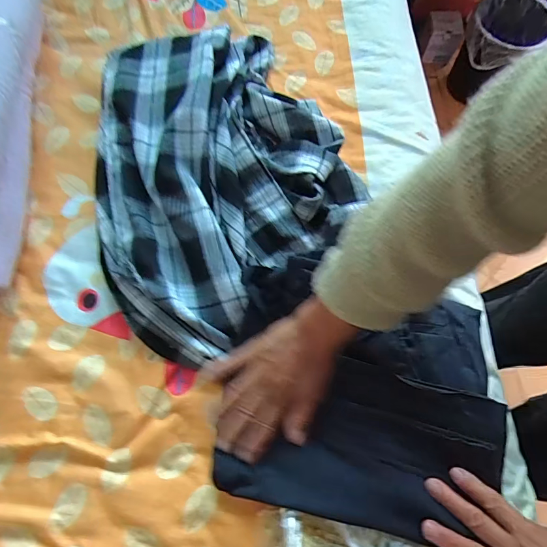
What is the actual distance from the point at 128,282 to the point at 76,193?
0.187 metres

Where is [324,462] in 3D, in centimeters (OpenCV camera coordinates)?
(5.5, 20.3, 40.8)

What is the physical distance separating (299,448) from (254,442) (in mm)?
50

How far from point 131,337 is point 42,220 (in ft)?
0.736

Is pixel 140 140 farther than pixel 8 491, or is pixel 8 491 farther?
pixel 140 140

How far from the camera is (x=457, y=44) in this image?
1305 millimetres

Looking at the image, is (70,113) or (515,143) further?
(70,113)

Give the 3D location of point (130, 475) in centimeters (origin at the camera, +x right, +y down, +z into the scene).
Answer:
(-16.2, 22.9, 43.1)

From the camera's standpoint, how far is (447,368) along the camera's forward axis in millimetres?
425

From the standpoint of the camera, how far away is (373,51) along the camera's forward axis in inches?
24.47

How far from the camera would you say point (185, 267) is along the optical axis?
1.591 ft

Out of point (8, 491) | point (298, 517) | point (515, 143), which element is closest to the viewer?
point (515, 143)

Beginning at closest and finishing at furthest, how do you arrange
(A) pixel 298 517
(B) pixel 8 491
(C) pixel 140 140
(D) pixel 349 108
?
(A) pixel 298 517, (B) pixel 8 491, (C) pixel 140 140, (D) pixel 349 108

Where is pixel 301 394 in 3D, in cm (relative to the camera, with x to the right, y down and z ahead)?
(3.1, 13.2, 41.4)

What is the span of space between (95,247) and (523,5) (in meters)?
1.368

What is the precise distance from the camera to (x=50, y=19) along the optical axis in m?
0.691

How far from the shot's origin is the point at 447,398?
40.9cm

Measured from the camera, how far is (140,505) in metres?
0.420

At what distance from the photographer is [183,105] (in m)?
0.499

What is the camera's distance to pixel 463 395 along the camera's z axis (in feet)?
1.349

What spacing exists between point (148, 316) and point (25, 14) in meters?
0.550

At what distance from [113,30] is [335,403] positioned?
0.715 metres

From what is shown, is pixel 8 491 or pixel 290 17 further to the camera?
pixel 290 17
